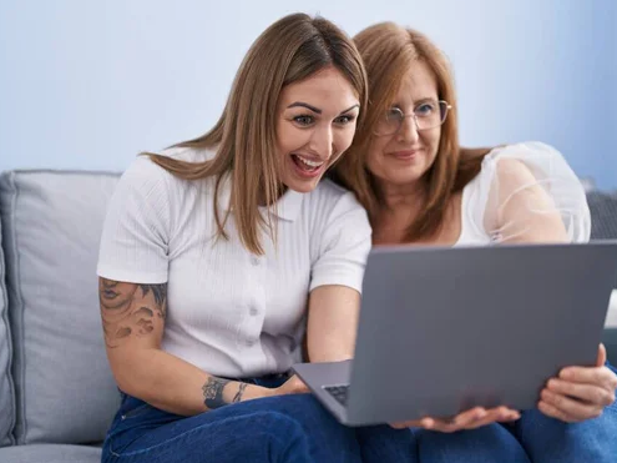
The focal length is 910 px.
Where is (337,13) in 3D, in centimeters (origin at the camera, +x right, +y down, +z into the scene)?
(7, -53, 221)

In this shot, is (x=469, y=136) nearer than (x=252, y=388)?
No

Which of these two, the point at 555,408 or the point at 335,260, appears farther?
the point at 335,260

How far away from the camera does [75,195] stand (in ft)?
5.64

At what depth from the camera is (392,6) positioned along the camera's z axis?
2303 mm

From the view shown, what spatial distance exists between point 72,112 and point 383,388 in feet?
3.60

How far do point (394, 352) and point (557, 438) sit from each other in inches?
13.2

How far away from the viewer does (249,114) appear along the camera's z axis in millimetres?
1413

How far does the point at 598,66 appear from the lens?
8.81 ft

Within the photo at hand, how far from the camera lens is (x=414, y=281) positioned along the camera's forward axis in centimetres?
98

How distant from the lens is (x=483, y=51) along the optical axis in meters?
2.48

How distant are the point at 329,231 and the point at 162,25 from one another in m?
0.68

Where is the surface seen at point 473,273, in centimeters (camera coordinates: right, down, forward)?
(18, 5, 100)

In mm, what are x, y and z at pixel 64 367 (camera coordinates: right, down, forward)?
(-435, 242, 1623)

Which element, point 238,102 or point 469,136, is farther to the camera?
point 469,136

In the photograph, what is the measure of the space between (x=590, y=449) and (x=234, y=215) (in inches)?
25.4

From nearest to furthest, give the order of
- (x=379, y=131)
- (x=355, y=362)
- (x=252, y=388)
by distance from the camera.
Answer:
(x=355, y=362)
(x=252, y=388)
(x=379, y=131)

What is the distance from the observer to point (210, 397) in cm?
135

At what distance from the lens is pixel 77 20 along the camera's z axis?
6.03ft

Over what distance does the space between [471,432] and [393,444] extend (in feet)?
0.35

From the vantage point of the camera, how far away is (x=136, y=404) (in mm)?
1425

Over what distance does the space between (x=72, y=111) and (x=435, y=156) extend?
2.45 ft

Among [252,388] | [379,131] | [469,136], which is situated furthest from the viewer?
[469,136]
